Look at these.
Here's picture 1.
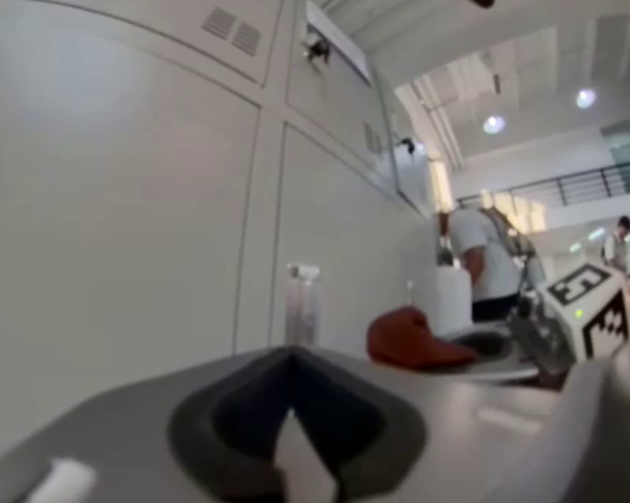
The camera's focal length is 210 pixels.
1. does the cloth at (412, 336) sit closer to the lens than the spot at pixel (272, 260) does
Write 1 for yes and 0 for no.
1
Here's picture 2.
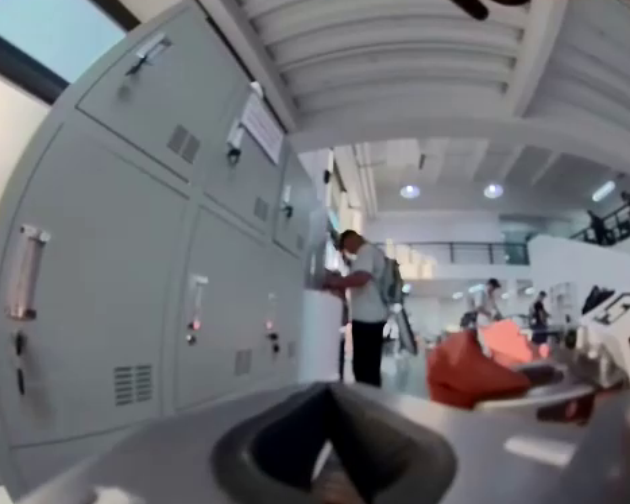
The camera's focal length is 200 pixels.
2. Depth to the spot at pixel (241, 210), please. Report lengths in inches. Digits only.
21.3
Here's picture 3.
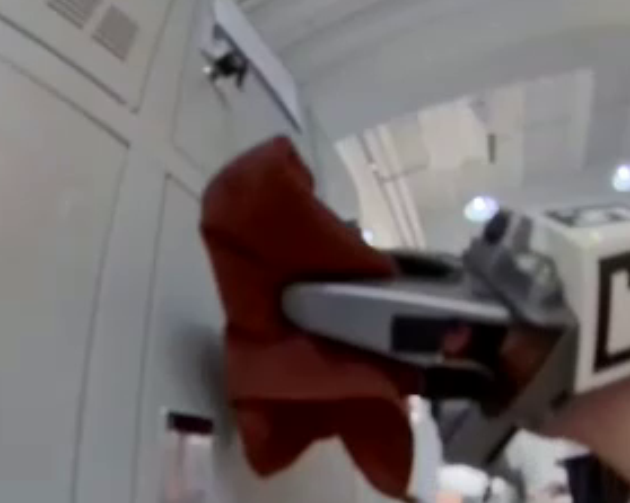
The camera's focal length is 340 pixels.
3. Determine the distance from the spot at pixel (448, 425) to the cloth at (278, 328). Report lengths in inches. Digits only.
4.4
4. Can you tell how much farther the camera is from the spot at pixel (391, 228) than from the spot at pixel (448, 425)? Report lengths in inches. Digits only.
229.9
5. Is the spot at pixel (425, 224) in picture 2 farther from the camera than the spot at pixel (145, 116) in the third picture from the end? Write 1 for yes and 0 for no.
1
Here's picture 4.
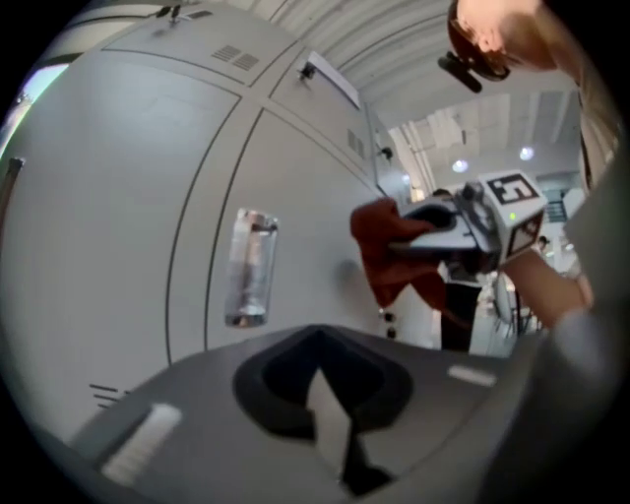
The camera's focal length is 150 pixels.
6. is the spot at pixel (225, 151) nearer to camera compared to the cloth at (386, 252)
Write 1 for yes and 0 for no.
1
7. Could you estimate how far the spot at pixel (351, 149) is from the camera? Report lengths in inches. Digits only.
10.7
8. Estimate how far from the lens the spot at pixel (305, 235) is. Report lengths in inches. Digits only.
7.0
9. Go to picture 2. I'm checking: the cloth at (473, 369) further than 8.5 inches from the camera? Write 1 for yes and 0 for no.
0
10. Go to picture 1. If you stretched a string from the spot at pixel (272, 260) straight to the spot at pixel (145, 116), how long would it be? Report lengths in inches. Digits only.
5.7
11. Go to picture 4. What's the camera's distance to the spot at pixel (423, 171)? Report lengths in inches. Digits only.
166.9
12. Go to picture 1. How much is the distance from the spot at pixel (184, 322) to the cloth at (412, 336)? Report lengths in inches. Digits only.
6.1
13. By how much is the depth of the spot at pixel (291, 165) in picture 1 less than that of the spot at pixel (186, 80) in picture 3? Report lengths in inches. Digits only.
3.3
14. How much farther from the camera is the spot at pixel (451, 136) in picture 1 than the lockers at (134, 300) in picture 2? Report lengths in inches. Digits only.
176.2
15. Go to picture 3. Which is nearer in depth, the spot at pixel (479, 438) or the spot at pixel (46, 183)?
spot at pixel (46, 183)
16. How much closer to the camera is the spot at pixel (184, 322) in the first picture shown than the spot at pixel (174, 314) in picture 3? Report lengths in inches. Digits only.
2.4
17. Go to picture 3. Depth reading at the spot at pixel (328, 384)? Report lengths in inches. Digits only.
5.8
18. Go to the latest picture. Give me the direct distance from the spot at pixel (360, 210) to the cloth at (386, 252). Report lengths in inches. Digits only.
2.5
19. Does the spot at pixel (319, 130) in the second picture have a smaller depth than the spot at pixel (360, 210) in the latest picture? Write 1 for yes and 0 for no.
0
